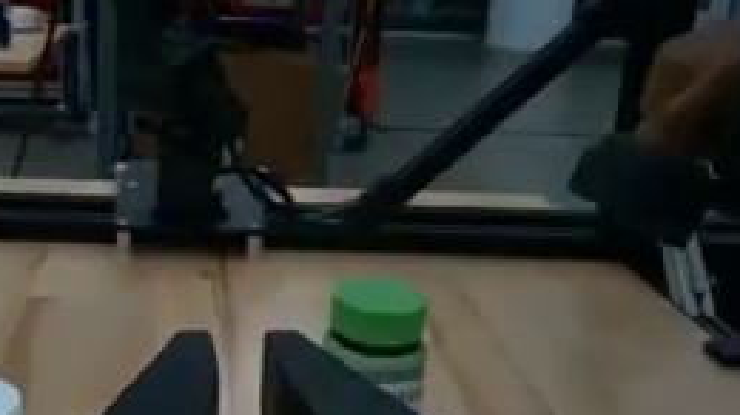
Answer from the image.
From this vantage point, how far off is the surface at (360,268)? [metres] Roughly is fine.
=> 0.75 metres.
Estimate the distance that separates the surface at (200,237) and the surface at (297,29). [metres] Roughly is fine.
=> 2.32 metres.
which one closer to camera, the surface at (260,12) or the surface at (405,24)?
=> The surface at (260,12).
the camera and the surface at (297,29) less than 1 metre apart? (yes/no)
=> No.
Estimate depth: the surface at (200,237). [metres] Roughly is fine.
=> 0.76 metres.
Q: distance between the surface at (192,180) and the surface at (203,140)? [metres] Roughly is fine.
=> 0.04 metres.
